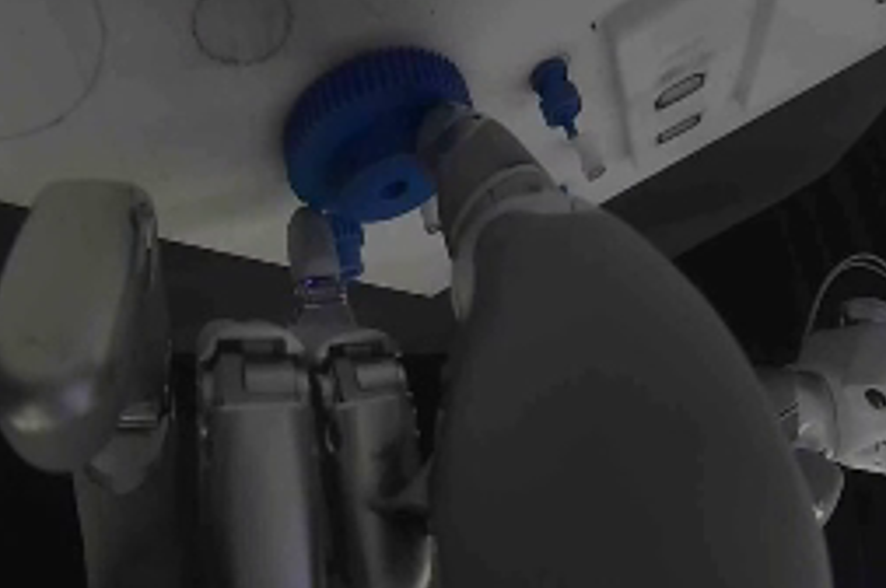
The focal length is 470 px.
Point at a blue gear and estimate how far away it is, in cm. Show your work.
Position in the image: (348, 141)
Edges: (339, 210), (401, 50)
Span in pixels = sqrt((401 - 339)**2 + (210 - 50)**2) = 172 px
Actual span ~ 4.6 cm
Depth = focal length * actual span / span in pixels = 470 * 4.6 / 172 = 12.6 cm
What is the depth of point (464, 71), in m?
0.140
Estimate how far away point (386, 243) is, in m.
0.231
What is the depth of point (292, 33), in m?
0.104
